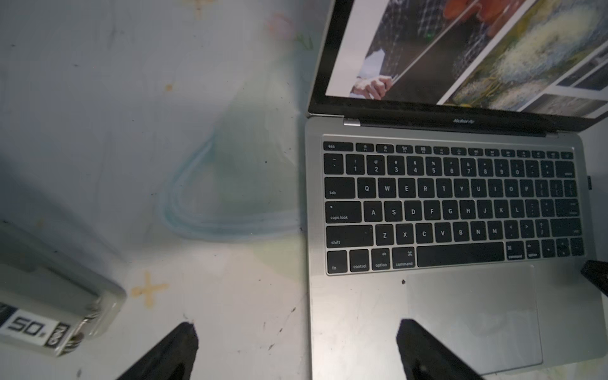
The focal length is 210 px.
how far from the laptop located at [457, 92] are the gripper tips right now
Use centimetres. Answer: About 18.7cm.
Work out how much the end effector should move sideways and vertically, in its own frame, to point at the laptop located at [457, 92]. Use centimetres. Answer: Right 12.0cm, up 8.5cm.
